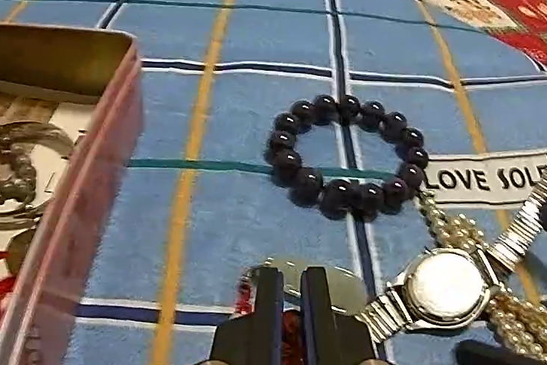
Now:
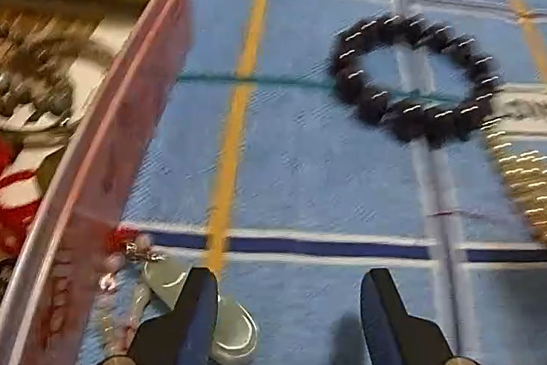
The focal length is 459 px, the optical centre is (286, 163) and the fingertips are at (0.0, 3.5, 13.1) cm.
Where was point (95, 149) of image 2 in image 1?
[58, 235]
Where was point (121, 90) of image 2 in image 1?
[78, 185]
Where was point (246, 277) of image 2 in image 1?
[194, 346]
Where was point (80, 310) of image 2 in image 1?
out of view
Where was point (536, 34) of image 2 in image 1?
[470, 102]
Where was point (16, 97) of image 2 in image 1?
out of view
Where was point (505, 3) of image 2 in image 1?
[440, 73]
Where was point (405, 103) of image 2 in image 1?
[340, 181]
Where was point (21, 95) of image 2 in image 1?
out of view
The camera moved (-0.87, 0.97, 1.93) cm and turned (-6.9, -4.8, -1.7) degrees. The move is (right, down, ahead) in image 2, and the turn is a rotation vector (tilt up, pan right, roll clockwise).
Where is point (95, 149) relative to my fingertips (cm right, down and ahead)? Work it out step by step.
Match in image 1: (58, 235)
Lens distortion: too large to triangulate
Estimated depth ≈ 12.1 cm
Right of the camera ≈ -5.3 cm
Down from the camera ≈ -0.4 cm
Offset = (right, down, depth) - fingertips = (-5.3, -0.4, 12.1) - (0.0, 3.5, 13.1) = (-5.3, -3.9, -1.0) cm
Between the fingers? no
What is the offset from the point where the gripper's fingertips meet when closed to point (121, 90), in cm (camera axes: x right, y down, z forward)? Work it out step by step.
Match in image 1: (78, 185)
Lens distortion: too large to triangulate
Estimated depth ≈ 13.5 cm
Right of the camera ≈ -5.1 cm
Down from the camera ≈ -2.3 cm
Offset = (right, down, depth) - fingertips = (-5.1, -2.3, 13.5) - (0.0, 3.5, 13.1) = (-5.1, -5.8, 0.4) cm
Between the fingers? no
